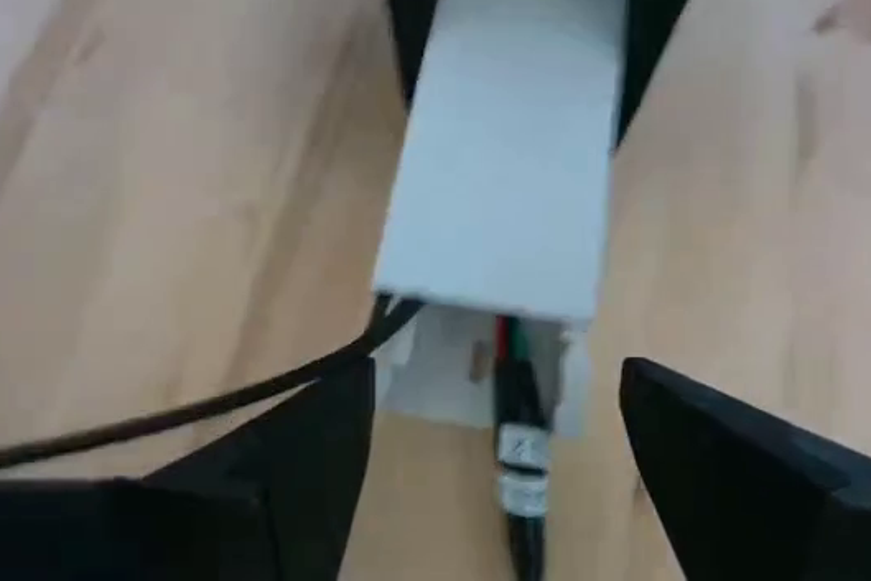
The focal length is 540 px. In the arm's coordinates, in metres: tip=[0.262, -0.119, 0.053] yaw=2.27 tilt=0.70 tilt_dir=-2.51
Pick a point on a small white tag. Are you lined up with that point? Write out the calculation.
Small white tag: at (522, 450)
Where the gripper would land if lowered straight down: (453, 421)
Error right in the picture ≈ 0.019 m
Error up in the picture ≈ -0.010 m
Picture right, in the arm's axes = (cos(yaw), sin(yaw)) = (cos(2.27), sin(2.27)) = (-0.644, 0.765)
Picture up, in the arm's axes = (-sin(yaw), cos(yaw)) = (-0.765, -0.644)
Move = error right · picture right + error up · picture up = 0.019 · (-0.644, 0.765) + (-0.010) · (-0.765, -0.644) = (-0.005, 0.021) m
Target = tip + move = (0.262, -0.119) + (-0.005, 0.021) = (0.257, -0.098) m
Distance to move = √((-0.005)² + 0.021²) = 0.022 m
Lined up (within 0.02 m)? 0.022 ≥ 0.02, so no
